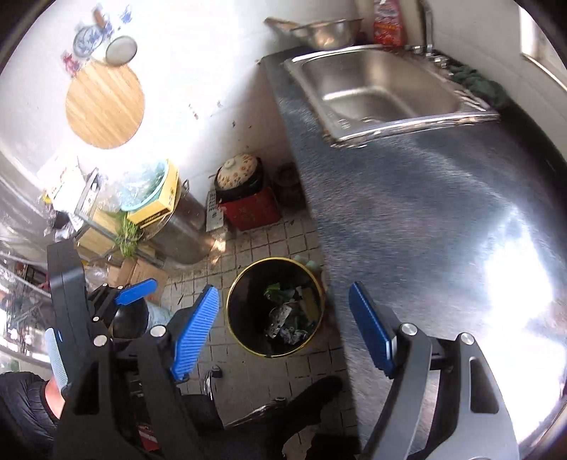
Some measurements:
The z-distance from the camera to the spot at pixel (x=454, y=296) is 163 mm.
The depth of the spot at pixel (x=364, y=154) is 276 mm.
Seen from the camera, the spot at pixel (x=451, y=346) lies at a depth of 64 mm.
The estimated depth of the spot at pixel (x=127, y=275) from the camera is 1013 mm.
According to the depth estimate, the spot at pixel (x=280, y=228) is 1186 mm from the camera.
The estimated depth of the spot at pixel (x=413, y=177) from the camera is 237 mm.
